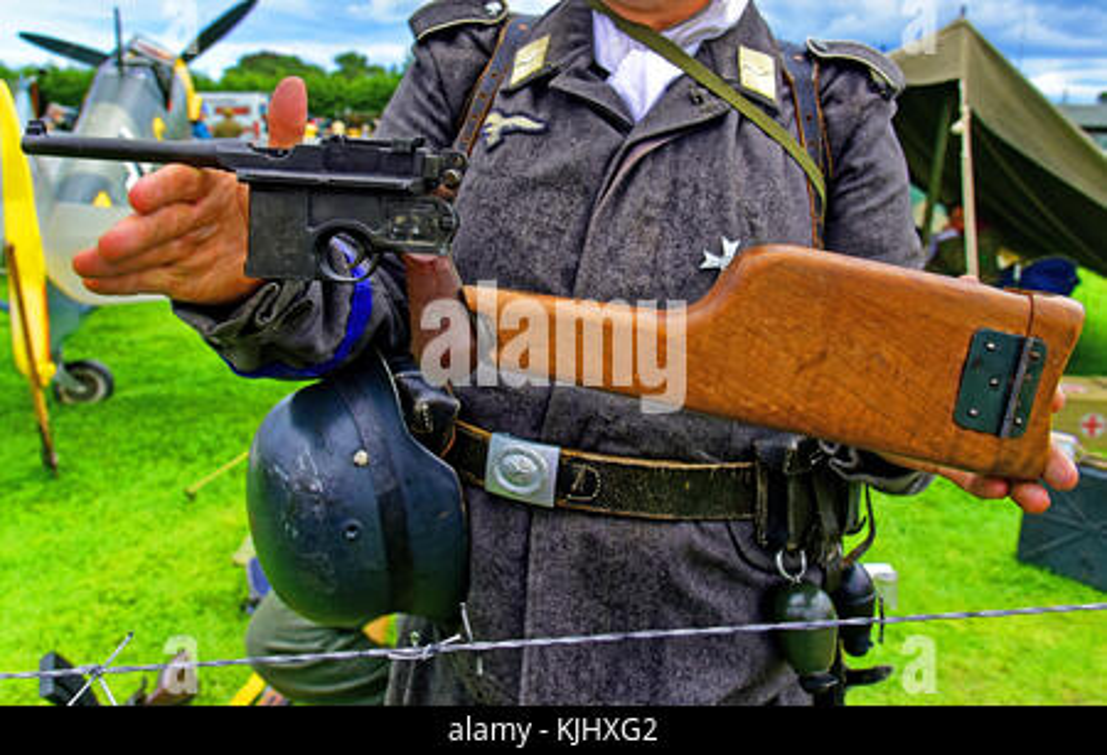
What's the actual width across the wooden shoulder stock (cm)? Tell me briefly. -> Maybe 12.4 cm.
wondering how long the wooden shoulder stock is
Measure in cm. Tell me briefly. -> I'd guess 41.5 cm.
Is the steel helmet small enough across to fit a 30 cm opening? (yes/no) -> yes
